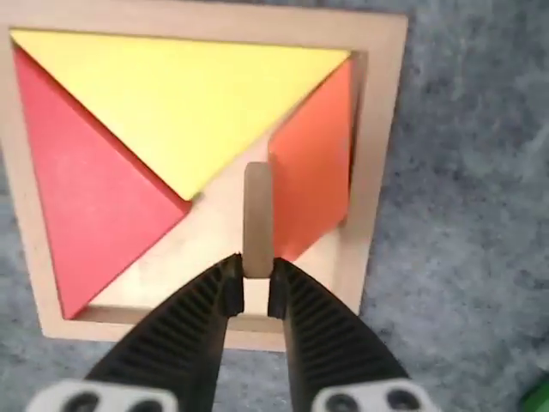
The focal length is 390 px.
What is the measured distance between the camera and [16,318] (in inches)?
6.43

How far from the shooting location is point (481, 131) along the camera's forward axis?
127 mm

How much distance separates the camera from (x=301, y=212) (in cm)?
13.1

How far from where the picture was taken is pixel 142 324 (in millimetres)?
92

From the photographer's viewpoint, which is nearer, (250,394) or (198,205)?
(198,205)

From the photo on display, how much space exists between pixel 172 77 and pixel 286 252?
0.226 feet

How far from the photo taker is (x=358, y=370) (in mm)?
81

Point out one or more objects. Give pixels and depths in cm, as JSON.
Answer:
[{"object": "square wooden tray", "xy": [377, 130], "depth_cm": 12.1}, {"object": "large red triangle", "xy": [87, 189], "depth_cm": 13.1}, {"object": "large yellow triangle", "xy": [179, 93], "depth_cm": 11.9}]

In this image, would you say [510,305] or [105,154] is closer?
[105,154]

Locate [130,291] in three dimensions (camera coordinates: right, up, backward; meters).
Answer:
(-0.055, -0.036, -0.154)

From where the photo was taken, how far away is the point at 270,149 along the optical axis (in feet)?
0.406

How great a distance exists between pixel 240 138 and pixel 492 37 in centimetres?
8.1

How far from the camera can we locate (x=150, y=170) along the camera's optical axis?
131 mm

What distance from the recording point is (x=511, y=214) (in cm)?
13.7

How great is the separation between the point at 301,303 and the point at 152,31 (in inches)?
3.45

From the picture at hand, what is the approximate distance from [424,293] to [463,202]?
0.039 metres

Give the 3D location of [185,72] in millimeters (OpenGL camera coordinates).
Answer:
(-25, 38, -116)

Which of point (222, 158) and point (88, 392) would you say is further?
point (222, 158)
